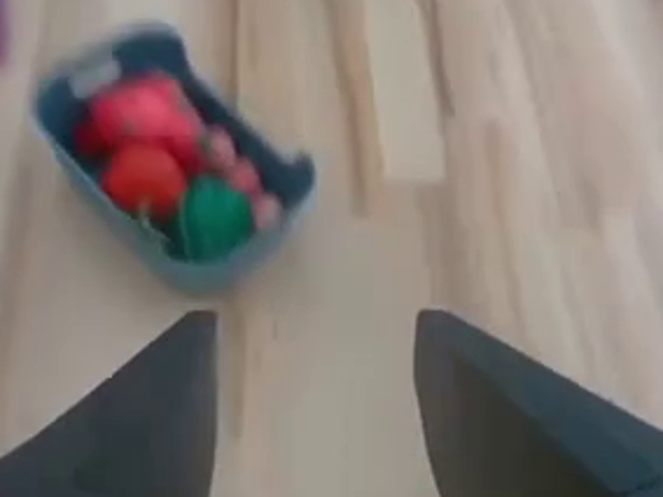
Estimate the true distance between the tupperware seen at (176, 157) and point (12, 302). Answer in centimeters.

12.3

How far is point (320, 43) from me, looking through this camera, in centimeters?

53.8

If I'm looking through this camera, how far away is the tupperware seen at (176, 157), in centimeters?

42.2

